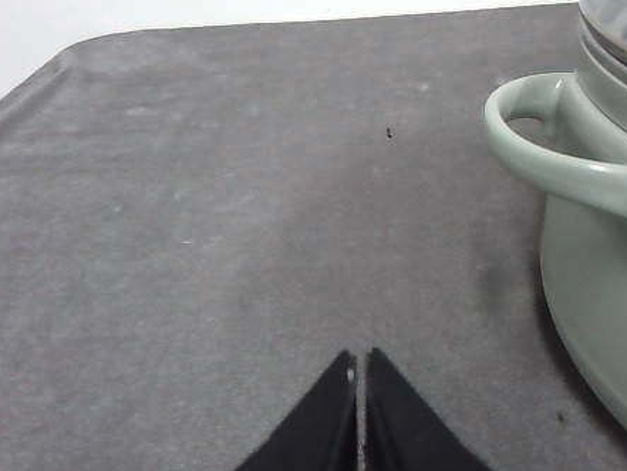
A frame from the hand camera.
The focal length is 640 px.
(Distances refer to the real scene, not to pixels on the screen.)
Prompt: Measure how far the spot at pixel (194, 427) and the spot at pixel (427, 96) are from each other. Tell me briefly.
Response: Roughly 13.6 in.

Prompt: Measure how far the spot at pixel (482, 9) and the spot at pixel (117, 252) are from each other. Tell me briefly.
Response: Roughly 19.6 in.

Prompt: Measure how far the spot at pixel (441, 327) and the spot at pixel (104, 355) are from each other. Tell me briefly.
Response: Roughly 6.3 in.

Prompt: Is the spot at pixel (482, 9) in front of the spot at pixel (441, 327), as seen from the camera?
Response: No.

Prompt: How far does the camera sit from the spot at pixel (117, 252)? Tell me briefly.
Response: Roughly 15.3 in.

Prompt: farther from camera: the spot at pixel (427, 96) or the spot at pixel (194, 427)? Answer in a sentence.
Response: The spot at pixel (427, 96) is farther.

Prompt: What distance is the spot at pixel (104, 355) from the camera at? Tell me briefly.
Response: 12.5 in.

